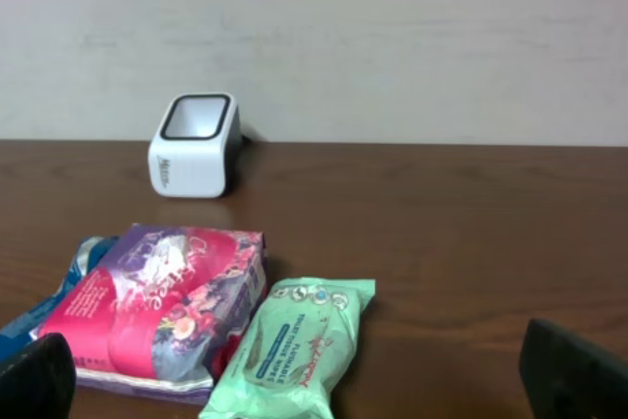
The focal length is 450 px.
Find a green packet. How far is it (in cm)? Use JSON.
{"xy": [289, 362], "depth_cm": 26.2}
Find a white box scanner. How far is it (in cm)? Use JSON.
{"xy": [199, 137], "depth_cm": 48.2}
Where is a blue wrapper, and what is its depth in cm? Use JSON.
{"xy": [7, 343], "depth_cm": 29.0}
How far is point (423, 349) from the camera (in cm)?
30.3
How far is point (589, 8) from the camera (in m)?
0.472
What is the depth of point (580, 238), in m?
0.394
